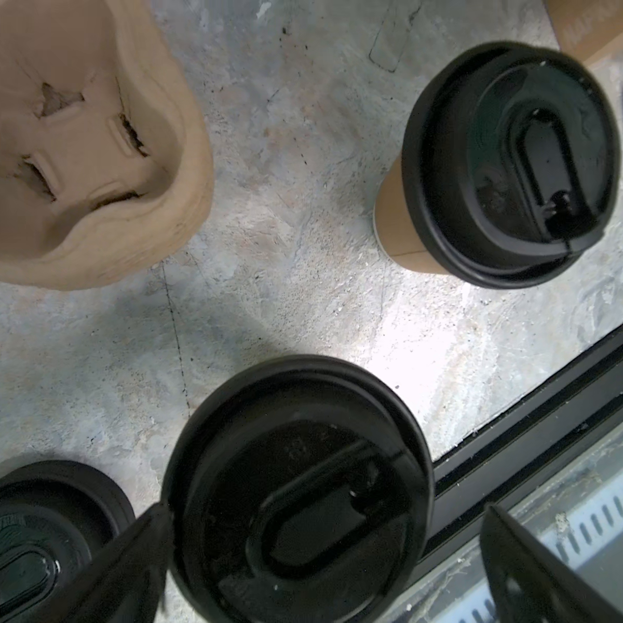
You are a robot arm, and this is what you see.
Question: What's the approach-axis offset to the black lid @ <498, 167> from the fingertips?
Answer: 6.9 cm or so.

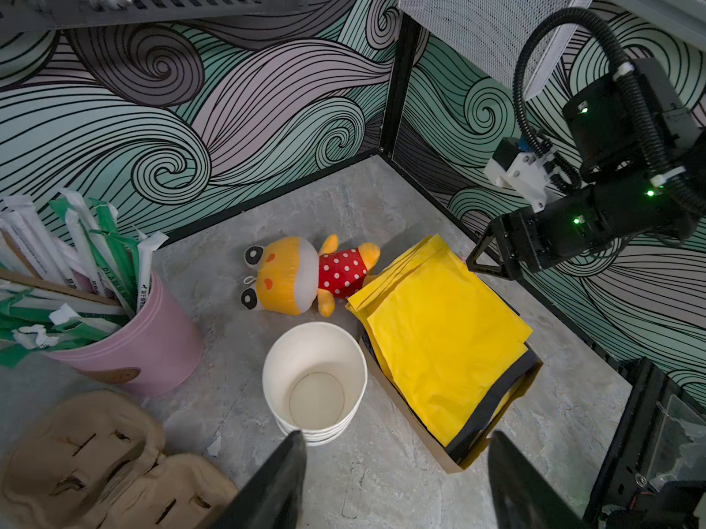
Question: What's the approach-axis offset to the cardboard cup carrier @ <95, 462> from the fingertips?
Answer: 13.8 cm or so.

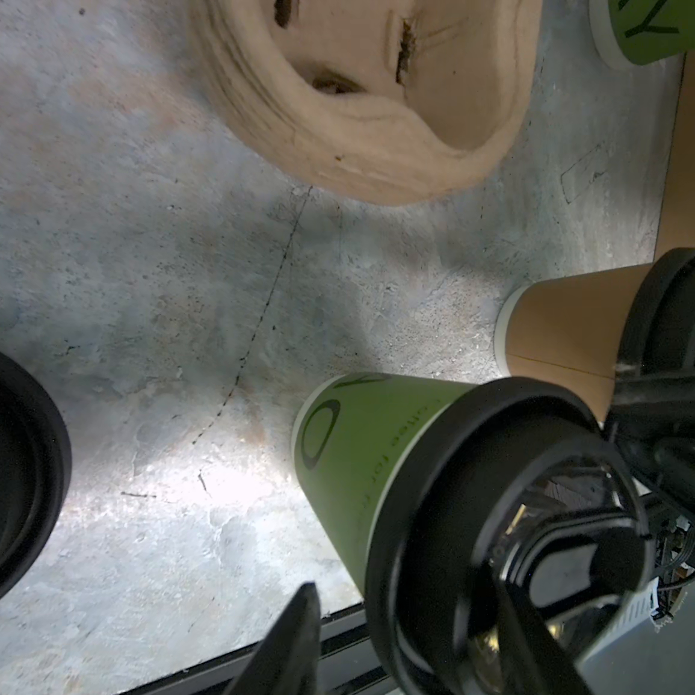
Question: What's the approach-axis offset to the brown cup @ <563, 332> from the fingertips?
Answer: 12.4 cm or so.

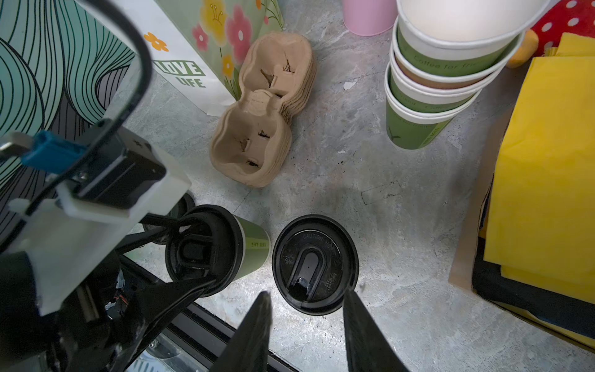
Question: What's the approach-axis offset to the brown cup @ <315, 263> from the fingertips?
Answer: 8.1 cm or so.

